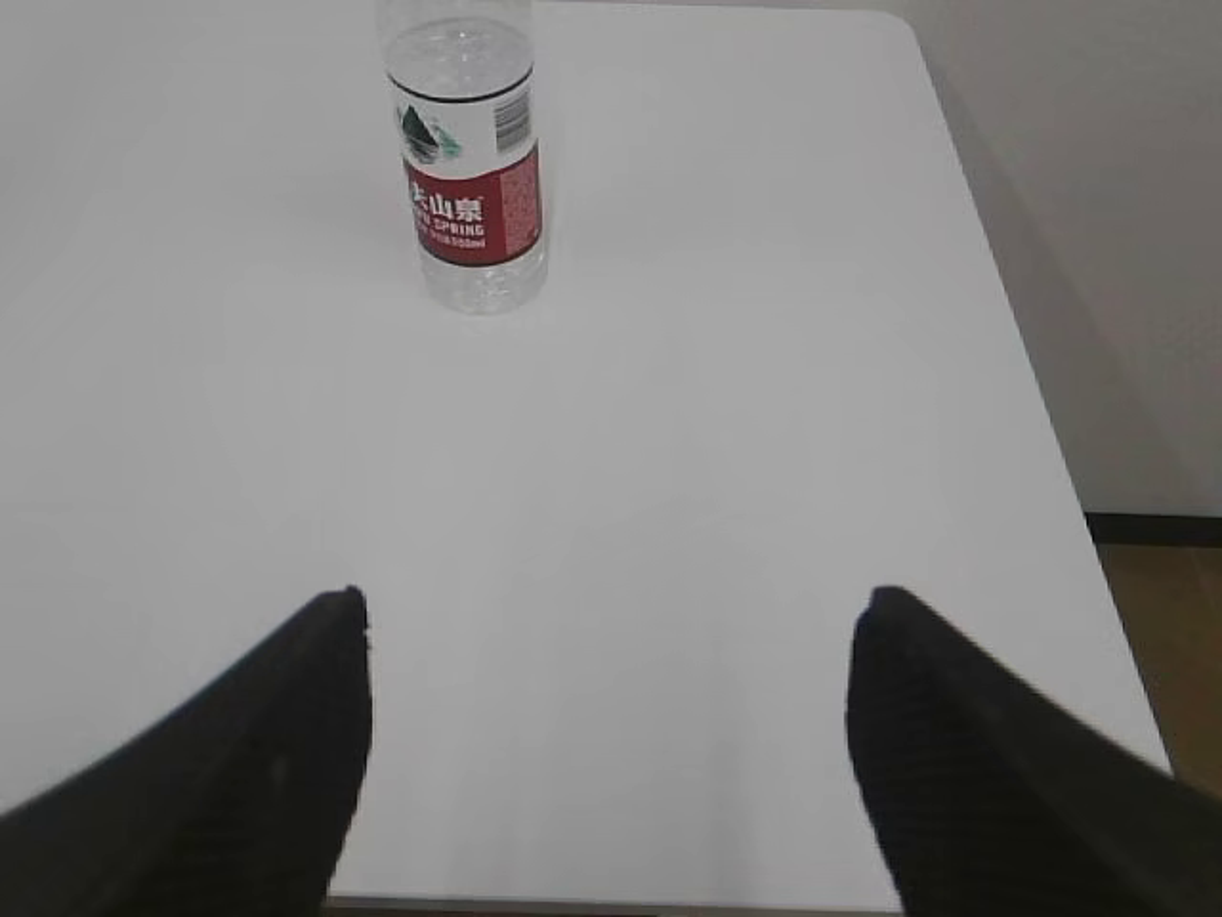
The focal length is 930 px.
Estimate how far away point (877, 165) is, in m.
0.567
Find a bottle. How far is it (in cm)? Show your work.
Location: (464, 163)
Opposite edges: (401, 159), (540, 149)
Size in the image = sqrt((540 - 401)^2 + (159 - 149)^2) = 139 px
True size: about 6.2 cm
Depth = focal length * true size / size in the image = 930 * 6.2 / 139 = 41.5 cm
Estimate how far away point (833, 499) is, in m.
0.414
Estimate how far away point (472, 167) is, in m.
0.408
